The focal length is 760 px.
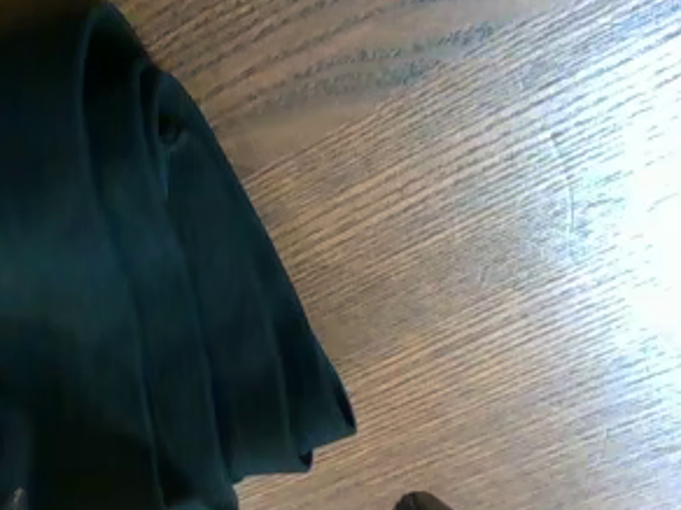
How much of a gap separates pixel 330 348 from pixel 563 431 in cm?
7.7

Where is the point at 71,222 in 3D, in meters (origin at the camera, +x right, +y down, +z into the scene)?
(-0.056, -0.007, 0.151)

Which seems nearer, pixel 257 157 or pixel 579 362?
pixel 257 157

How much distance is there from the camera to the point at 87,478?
18.4 cm

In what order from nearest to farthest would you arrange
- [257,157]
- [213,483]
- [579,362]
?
[257,157]
[213,483]
[579,362]

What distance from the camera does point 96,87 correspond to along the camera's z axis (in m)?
0.143

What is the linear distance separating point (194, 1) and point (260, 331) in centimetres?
8.0

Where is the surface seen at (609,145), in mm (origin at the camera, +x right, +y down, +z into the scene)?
(62, -26, 192)

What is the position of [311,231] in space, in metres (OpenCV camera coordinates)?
(-0.008, -0.006, 0.191)

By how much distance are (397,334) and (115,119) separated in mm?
100

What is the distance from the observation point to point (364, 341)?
0.690ft

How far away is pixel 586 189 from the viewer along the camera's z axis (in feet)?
0.646

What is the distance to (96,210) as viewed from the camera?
5.88 inches

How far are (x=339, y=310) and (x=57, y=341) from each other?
0.241ft

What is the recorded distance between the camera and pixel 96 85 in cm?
14.3

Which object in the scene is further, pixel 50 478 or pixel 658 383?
pixel 658 383

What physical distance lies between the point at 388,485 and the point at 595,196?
0.344ft

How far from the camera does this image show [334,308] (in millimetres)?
204

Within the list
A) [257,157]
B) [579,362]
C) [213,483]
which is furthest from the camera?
[579,362]

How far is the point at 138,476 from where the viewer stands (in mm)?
186

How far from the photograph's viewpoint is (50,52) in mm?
139

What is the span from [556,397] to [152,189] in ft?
0.444

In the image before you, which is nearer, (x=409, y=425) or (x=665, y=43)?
(x=665, y=43)
